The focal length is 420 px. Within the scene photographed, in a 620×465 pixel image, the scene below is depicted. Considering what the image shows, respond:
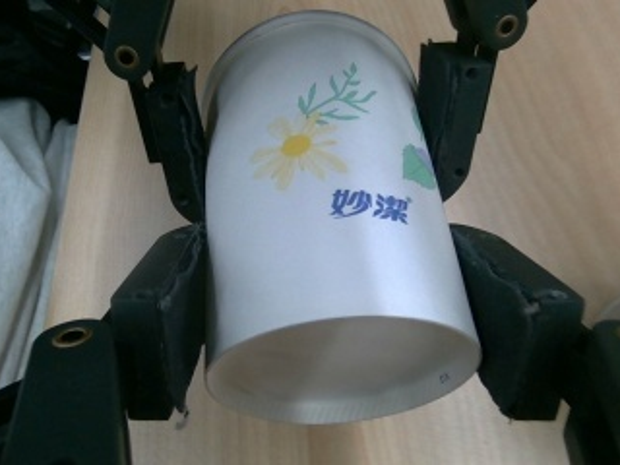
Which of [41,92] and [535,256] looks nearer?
[535,256]

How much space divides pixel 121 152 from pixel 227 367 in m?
0.19

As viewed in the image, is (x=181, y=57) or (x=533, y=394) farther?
(x=181, y=57)

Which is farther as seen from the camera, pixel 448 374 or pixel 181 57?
pixel 181 57

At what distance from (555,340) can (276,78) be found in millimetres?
72

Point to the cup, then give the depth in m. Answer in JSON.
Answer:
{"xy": [328, 223], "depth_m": 0.071}

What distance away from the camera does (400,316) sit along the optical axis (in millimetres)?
65

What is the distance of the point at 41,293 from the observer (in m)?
0.20

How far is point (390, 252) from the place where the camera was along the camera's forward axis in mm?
70

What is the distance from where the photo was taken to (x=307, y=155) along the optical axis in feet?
0.26

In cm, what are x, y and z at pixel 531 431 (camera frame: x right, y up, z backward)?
(8.4, -7.5, -16.3)

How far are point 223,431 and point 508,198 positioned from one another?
0.542 ft

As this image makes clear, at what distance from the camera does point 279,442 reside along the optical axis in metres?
0.16

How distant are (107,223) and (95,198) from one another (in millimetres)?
17

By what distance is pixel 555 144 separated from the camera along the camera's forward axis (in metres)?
0.22

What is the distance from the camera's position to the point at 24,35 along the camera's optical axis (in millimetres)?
249

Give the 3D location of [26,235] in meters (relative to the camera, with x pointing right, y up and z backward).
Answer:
(-0.143, -0.001, -0.205)

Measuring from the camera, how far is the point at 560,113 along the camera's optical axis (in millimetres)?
227
